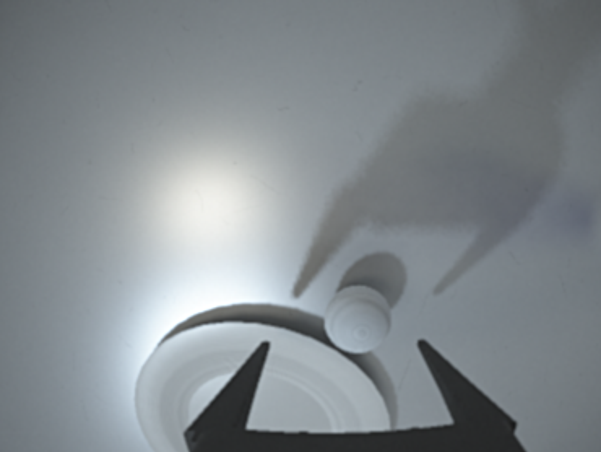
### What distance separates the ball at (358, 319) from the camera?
That's 16.8 cm.

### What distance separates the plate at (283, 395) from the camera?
That's 21.4 cm.

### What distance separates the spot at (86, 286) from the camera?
That's 21.9 cm.

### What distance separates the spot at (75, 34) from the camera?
That's 19.5 cm.

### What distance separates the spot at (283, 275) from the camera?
That's 20.7 cm.

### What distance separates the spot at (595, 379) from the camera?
That's 20.2 cm.

